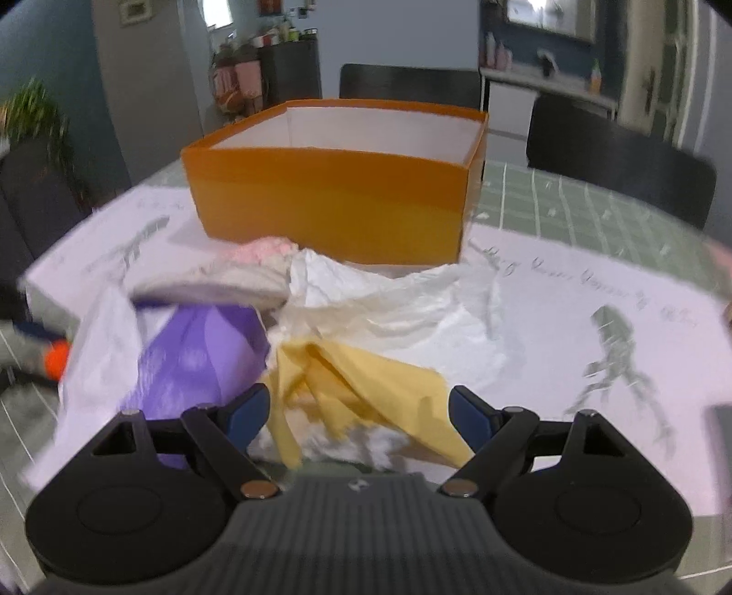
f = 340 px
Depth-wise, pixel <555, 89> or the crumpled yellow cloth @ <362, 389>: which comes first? crumpled yellow cloth @ <362, 389>
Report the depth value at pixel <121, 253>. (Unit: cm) 38.1
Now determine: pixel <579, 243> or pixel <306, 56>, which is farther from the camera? pixel <306, 56>
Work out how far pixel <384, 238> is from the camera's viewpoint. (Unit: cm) 28.7
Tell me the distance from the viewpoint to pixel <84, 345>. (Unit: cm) 13.2
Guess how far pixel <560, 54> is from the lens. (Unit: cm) 144.4
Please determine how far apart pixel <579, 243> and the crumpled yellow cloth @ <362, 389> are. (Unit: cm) 33.4
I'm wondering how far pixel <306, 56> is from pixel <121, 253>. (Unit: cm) 337.0
